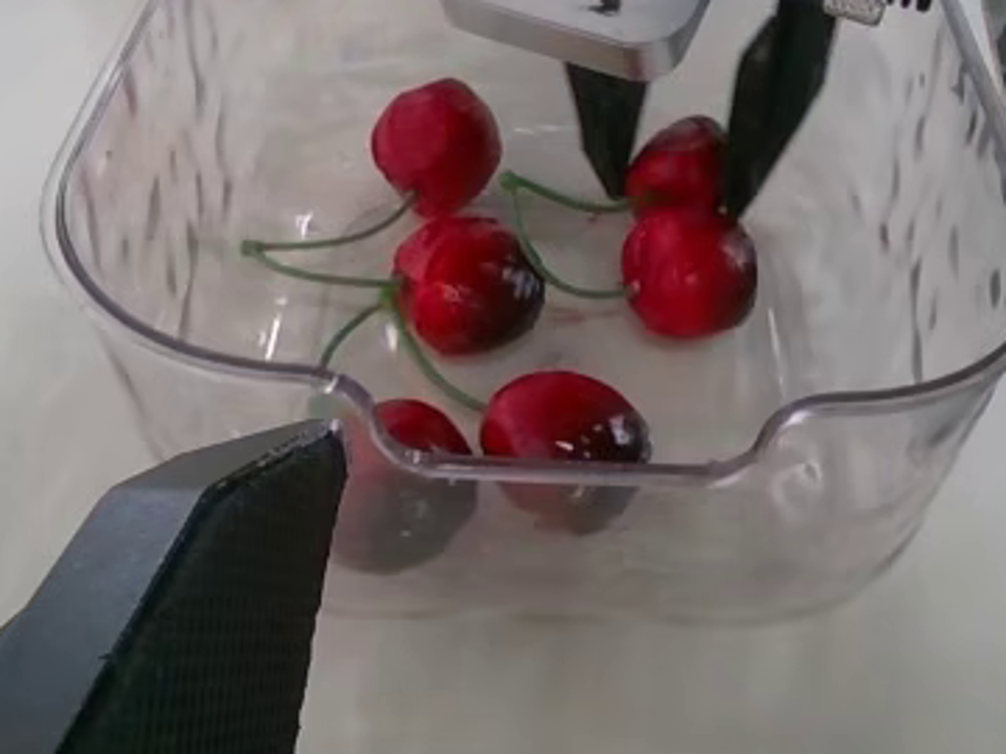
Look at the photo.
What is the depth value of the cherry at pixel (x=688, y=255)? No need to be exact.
23 cm
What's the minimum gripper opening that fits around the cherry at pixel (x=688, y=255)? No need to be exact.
3 cm
